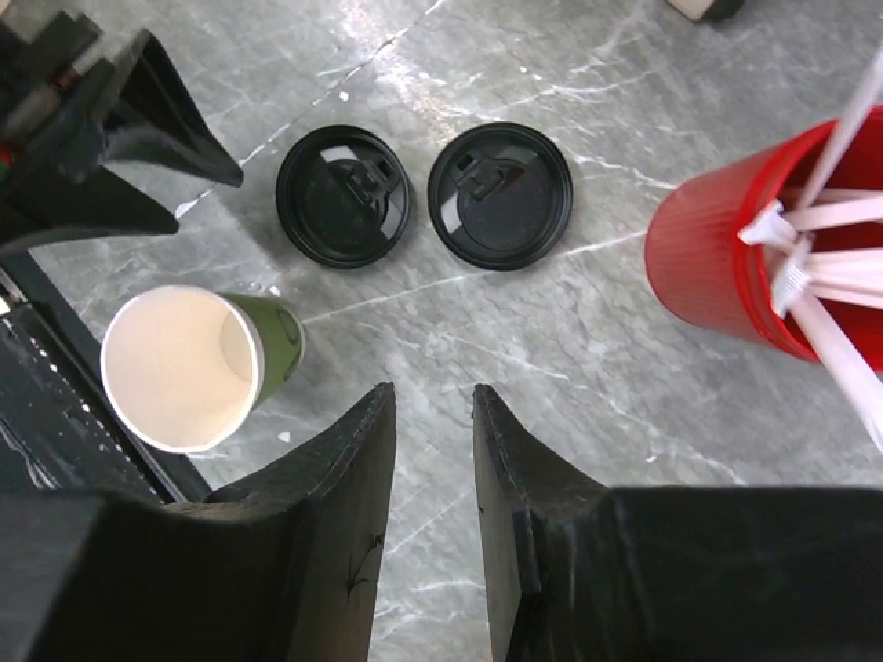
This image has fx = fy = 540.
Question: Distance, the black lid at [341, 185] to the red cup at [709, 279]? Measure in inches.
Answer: 9.3 inches

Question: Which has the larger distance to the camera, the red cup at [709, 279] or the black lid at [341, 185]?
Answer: the black lid

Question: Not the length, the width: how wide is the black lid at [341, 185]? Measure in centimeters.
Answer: 9.2 centimeters

